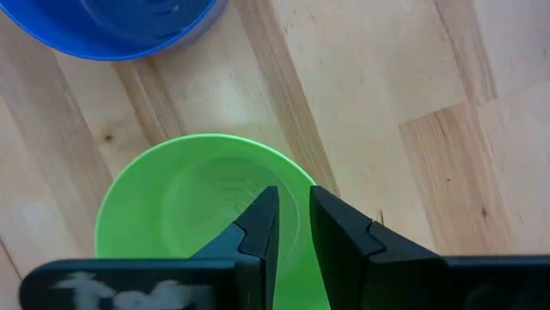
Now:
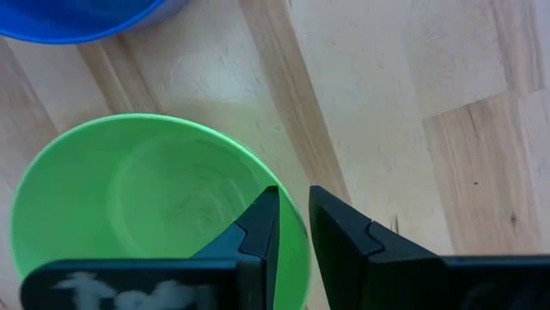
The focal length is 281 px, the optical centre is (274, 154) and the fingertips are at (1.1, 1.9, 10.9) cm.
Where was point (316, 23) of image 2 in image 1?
[307, 46]
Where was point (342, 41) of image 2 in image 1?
[329, 60]
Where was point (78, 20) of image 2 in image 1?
[118, 45]
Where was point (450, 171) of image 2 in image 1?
[425, 169]
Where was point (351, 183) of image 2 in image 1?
[341, 182]
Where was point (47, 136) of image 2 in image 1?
[86, 142]
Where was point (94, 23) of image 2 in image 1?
[128, 46]
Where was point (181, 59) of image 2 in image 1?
[198, 76]
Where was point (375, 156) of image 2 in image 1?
[361, 157]
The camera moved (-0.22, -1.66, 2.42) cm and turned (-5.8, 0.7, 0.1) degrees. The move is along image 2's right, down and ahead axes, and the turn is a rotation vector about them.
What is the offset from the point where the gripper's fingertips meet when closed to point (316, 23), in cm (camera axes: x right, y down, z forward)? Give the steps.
In image 1: (307, 46)
Lens distortion: small, but there's too little parallax to triangulate reliably
Estimated depth ~ 12.6 cm
Right of the camera = (x - centre x) * depth / focal length = (316 - 274) * 12.6 / 281 = 1.9 cm
Down from the camera = (y - centre y) * depth / focal length = (23 - 154) * 12.6 / 281 = -5.9 cm
Offset = (right, down, depth) - fingertips = (1.9, -5.9, 12.6) - (1.1, 1.9, 10.9) = (0.8, -7.8, 1.7) cm
Between the fingers? no
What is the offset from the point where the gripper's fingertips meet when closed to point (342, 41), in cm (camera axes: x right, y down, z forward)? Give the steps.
In image 1: (329, 60)
Lens distortion: small
Without the rotation = (329, 60) rotated by (5.8, -0.7, -0.1) degrees = (327, 27)
Parallax in x = 327 - 342 = -15 px
Pixels from centre = 327 - 274 = 53 px
Depth = (focal length * move right - pixels from centre * move ahead) / parallax = (281 * (-0.22) - 53 * 2.42) / (-15) = (-61.82 - 128.26) / (-15) = -190.08 / (-15) = 12.7 cm
Right of the camera = (x - centre x) * depth / focal length = (342 - 274) * 12.7 / 281 = 3.1 cm
Down from the camera = (y - centre y) * depth / focal length = (41 - 154) * 12.7 / 281 = -5.1 cm
Offset = (right, down, depth) - fingertips = (3.1, -5.1, 12.7) - (1.1, 1.9, 10.9) = (2.0, -7.0, 1.8) cm
Between the fingers? no
